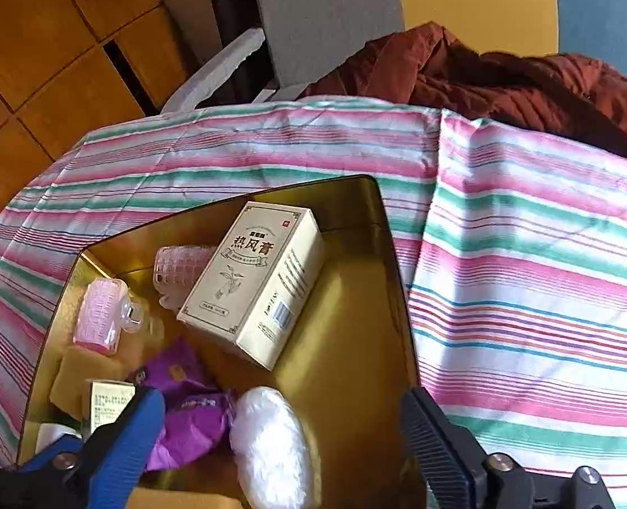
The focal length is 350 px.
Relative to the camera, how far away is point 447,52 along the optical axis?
43.1 centimetres

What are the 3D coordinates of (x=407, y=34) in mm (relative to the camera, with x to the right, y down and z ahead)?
(146, -334, 429)

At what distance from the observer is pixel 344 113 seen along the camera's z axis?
37.9 centimetres

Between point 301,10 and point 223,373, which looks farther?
point 301,10

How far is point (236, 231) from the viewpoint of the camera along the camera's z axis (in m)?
0.227

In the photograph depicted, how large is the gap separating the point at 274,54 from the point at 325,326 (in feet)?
2.927

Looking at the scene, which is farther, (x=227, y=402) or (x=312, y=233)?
(x=312, y=233)

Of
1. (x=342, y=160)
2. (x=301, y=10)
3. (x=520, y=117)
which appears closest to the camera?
(x=342, y=160)

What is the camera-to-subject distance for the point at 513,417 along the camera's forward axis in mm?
161

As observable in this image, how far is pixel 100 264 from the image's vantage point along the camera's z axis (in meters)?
0.292

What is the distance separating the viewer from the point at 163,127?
50.5 cm

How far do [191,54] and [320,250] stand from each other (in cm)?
136.9

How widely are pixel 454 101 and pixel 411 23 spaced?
1.495 ft

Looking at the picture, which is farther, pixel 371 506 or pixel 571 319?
pixel 571 319

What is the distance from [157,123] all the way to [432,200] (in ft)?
1.580

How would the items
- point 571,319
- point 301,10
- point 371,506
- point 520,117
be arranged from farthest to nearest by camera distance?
1. point 301,10
2. point 520,117
3. point 571,319
4. point 371,506

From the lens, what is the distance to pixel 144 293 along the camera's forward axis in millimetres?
289

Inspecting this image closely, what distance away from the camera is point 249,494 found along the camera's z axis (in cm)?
13.7

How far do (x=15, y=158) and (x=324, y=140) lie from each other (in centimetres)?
85.5

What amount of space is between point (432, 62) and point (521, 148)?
233mm

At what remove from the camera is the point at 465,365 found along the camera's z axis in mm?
193

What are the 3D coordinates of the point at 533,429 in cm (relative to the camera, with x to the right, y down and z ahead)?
(13.4, 9.6, 15.3)

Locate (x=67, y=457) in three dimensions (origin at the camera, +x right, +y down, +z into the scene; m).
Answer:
(-0.062, 0.050, 0.060)
